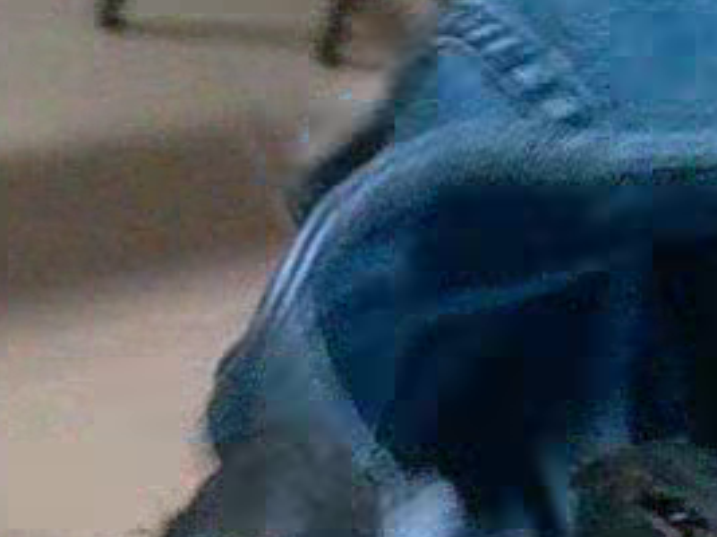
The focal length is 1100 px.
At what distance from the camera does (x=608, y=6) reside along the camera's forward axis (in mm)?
209

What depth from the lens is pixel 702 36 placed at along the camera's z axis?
20.2 cm

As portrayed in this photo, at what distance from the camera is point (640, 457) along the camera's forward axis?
3.41 inches

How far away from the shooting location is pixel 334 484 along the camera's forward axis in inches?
3.38

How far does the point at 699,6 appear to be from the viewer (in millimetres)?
205

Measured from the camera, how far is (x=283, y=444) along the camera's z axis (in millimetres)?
88
